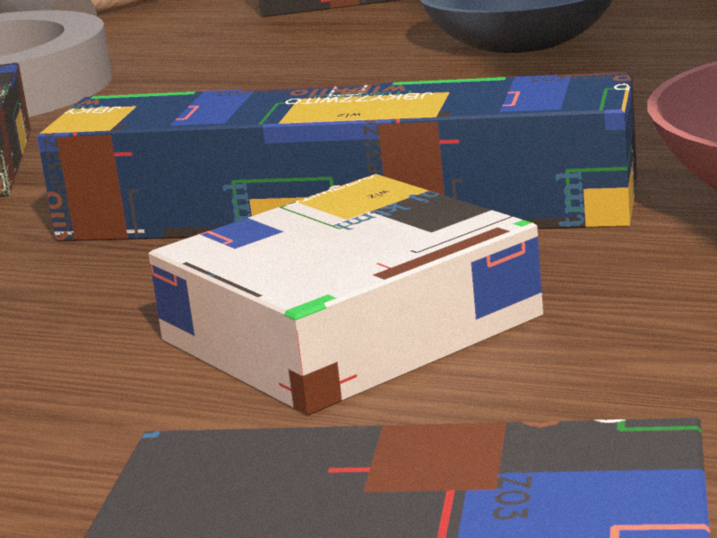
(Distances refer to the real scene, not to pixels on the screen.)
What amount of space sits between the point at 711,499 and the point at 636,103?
0.300m

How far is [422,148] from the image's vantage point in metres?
0.519

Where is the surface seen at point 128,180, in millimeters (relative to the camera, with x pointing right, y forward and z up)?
(-75, 543, 29)

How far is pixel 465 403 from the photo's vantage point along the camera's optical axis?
0.415 metres

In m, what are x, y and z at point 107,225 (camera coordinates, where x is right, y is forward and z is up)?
(-0.083, 0.551, 0.014)

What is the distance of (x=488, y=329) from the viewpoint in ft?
1.466

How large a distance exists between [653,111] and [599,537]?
0.824ft

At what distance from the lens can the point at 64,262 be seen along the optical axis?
539 mm

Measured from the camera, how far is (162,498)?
1.033 feet

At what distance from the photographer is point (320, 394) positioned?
1.368 feet

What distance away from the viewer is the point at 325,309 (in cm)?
41.2

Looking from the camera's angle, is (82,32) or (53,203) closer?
(53,203)

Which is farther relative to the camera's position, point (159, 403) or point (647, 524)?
point (159, 403)

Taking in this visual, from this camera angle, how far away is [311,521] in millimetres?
301

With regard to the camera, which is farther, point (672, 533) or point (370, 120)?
point (370, 120)

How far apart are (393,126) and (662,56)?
0.704 ft

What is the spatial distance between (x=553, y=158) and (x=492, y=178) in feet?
0.066
